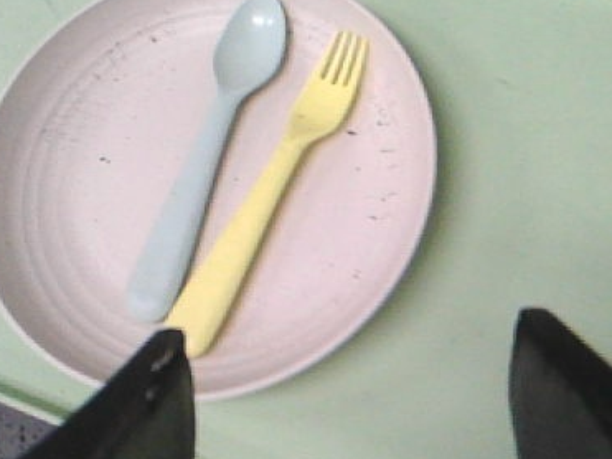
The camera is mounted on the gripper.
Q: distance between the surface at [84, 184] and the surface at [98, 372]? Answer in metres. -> About 0.095 m.
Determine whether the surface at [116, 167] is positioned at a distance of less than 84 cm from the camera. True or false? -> True.
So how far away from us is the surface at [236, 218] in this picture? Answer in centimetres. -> About 35.1 cm.
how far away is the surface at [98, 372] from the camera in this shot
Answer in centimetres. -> About 32.3 cm.
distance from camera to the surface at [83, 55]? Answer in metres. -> About 0.380 m.
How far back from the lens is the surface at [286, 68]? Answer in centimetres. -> About 37.5 cm.
